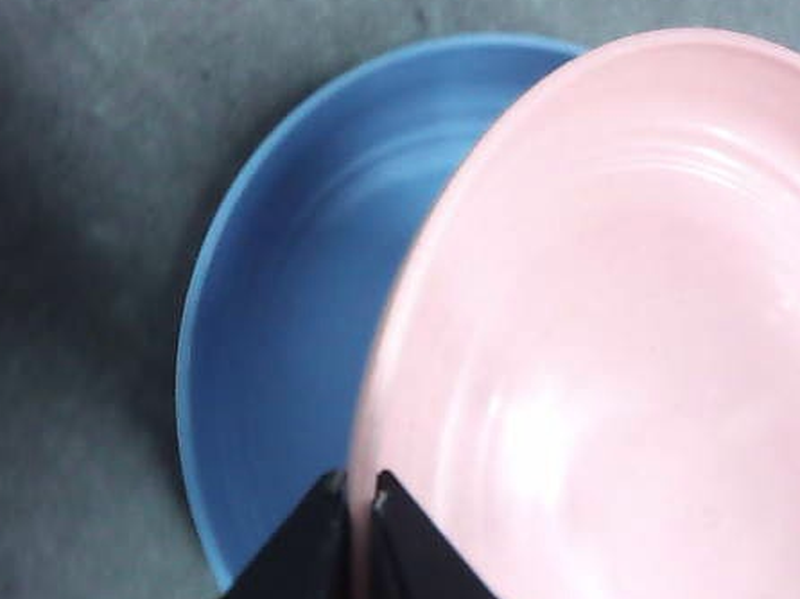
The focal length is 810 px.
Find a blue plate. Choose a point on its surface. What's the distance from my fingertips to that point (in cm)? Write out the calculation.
Where the fingertips would meet: at (364, 498), depth ≈ 12.3 cm
Blue plate: at (321, 212), depth ≈ 22.9 cm
Ahead = object depth − fingertip depth = 22.9 − 12.3 = 10.6 cm
Right of the fingertips ≈ -1.1 cm
Down from the fingertips ≈ -5.5 cm
Straight-line distance = √(ahead² + right² + down²) = √(10.6² + (-1.1)² + (-5.5)²) = 12.0 cm
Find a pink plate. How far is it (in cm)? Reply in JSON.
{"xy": [641, 382], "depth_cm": 14.9}
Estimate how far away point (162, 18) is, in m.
0.238
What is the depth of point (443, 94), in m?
0.234
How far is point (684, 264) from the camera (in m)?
0.160
